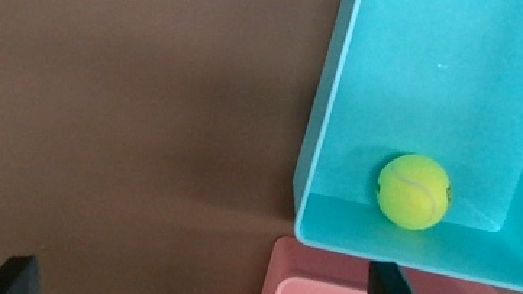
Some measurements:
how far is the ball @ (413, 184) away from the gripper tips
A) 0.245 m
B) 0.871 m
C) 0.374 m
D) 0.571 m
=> C
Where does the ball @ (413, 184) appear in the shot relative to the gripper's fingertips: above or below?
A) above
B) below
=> A
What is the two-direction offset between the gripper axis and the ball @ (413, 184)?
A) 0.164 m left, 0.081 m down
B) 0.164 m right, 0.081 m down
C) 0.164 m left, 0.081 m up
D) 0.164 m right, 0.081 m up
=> B
